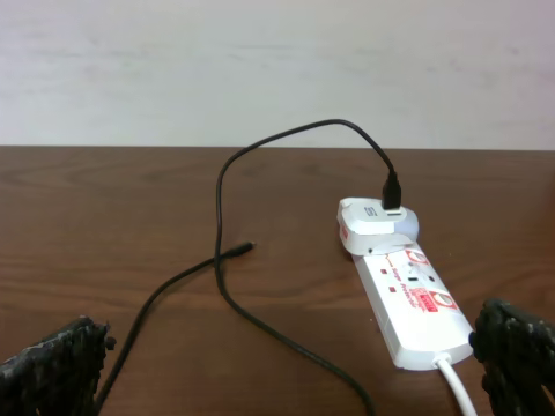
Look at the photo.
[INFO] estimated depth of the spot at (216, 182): 508 mm
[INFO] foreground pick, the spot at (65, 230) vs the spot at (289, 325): the spot at (289, 325)
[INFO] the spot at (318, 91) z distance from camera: 564 mm
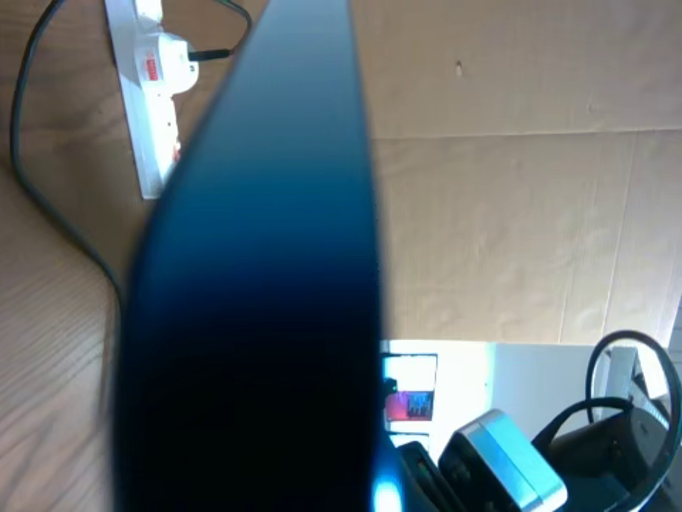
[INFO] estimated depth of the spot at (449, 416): 3341 mm
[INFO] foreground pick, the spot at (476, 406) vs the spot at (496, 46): the spot at (496, 46)
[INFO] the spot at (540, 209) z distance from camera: 892 mm
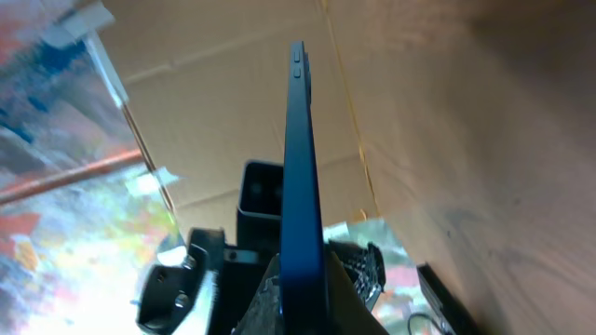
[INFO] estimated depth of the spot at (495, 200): 268 mm
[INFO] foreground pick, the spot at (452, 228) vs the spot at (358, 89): the spot at (452, 228)
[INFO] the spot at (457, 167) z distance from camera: 321 mm
